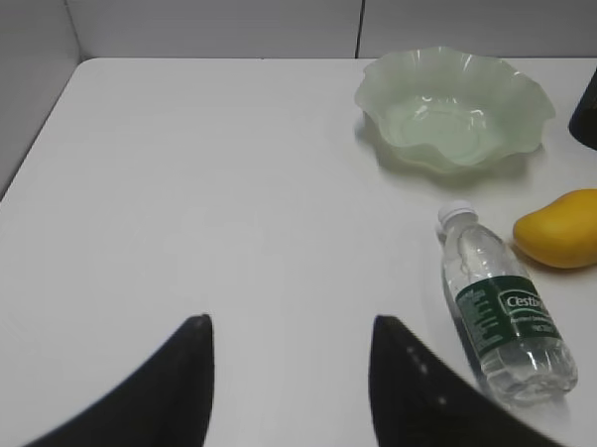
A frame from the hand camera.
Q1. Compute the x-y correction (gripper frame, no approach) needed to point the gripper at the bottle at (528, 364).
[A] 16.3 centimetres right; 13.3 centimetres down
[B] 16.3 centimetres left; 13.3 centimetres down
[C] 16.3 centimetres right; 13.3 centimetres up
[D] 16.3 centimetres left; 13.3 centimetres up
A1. A

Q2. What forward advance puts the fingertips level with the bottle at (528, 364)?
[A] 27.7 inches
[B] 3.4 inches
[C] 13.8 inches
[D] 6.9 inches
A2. D

